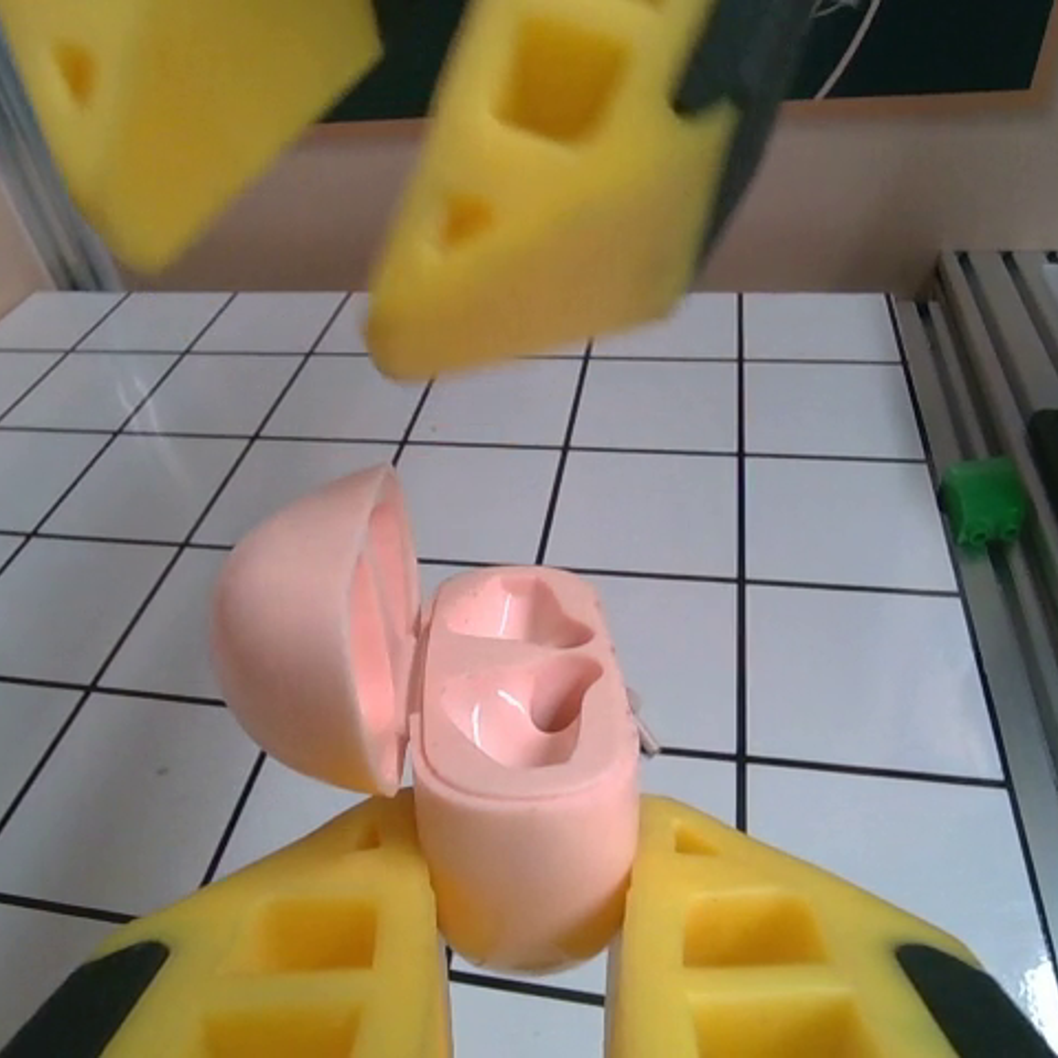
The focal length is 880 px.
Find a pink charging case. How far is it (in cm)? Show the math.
Position in the image: (492, 682)
Edges: (280, 514), (627, 878)
Span in the image = √((627 − 280)² + (878 − 514)²) = 503 px
True span ≈ 4.4 cm
Depth = focal length × true span / span in the image = 880 × 4.4 / 503 = 7.7 cm
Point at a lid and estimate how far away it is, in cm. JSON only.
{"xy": [320, 589], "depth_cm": 7.1}
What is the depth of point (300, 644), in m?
0.07
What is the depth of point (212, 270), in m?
0.78
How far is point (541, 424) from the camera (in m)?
0.53
